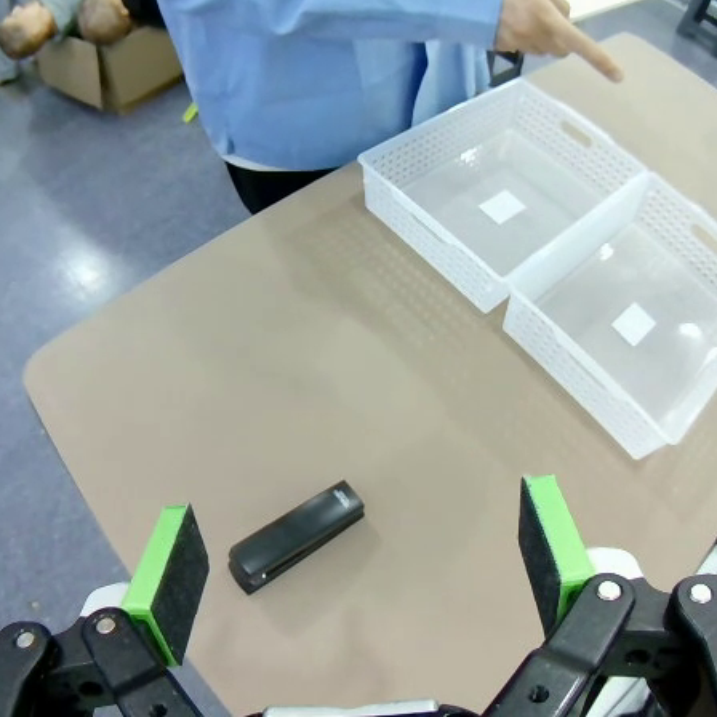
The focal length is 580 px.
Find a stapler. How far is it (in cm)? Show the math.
Location: (295, 536)
Edge pixels: (232, 576), (356, 493)
Apparent size = sqrt((356 - 232)^2 + (576 - 493)^2) = 149 px
Physical size ≈ 11.8 cm
Depth = focal length * physical size / apparent size = 580 * 11.8 / 149 = 45.9 cm
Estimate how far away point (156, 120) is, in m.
2.16
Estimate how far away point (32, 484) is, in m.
1.41
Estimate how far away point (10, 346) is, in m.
1.64
